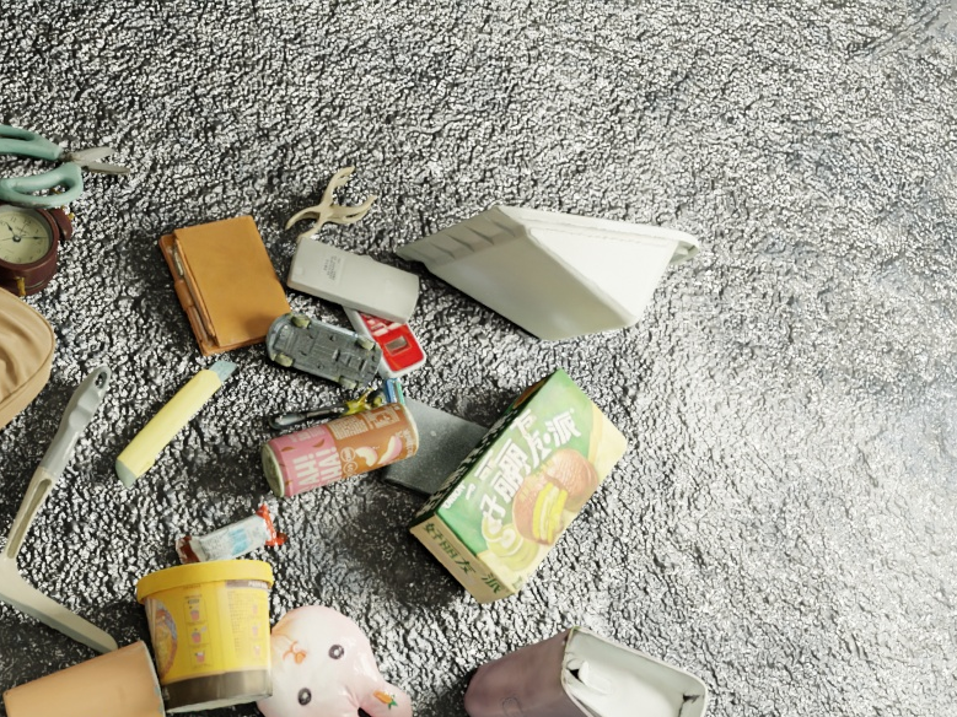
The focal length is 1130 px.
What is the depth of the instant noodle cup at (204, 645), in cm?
97.5
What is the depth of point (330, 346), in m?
1.11
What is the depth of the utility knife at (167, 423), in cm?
108.0
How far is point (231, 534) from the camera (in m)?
1.04
